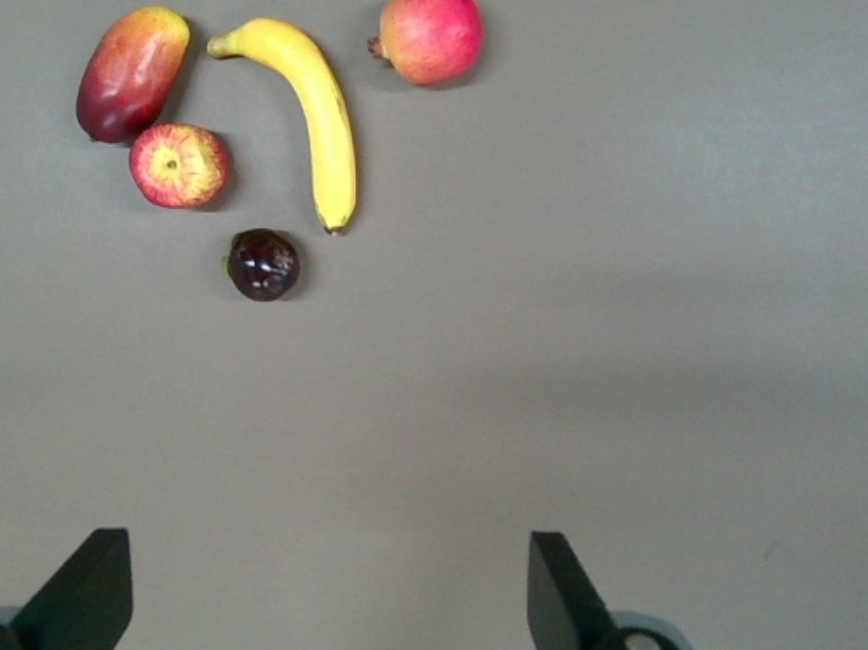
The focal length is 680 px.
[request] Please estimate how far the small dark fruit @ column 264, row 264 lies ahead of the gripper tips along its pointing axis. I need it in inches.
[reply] 15.4 inches
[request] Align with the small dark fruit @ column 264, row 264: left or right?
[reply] left
